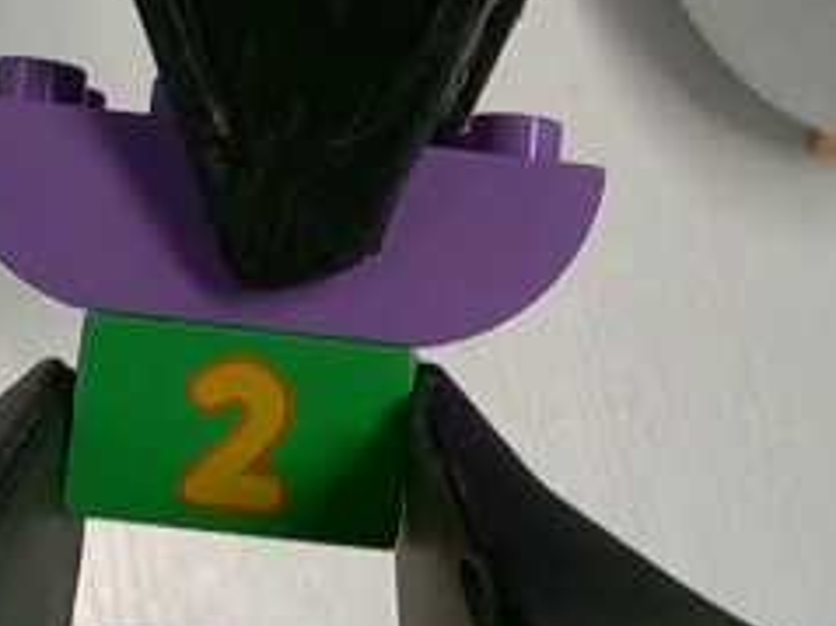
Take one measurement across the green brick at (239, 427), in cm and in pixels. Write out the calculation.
True span ≈ 1.9 cm
Endpoints: (228, 529), (250, 331)
Apparent span = √((250 - 228)² + (529 - 331)²) = 199 px
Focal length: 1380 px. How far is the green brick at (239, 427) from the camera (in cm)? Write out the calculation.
Distance = focal length × true span / apparent span = 1380 × 1.9 / 199 = 13.2 cm
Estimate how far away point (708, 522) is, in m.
0.367
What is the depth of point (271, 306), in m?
0.128
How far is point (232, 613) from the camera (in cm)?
30.5
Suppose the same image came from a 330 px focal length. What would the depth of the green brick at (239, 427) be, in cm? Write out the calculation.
Distance = focal length × true span / apparent span = 330 × 1.9 / 199 = 3.2 cm
